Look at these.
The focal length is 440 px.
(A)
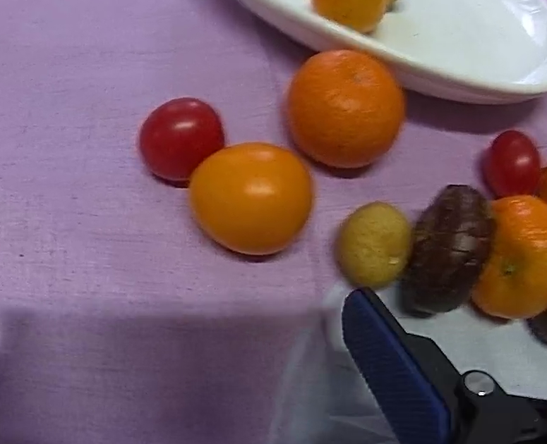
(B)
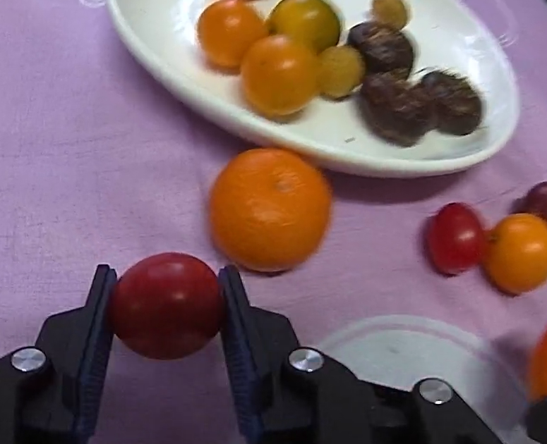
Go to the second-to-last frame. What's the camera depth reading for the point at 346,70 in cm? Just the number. 15
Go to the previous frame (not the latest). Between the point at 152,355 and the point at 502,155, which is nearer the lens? point at 152,355
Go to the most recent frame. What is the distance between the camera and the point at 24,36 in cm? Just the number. 20
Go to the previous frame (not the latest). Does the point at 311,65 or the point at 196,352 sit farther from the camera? point at 311,65
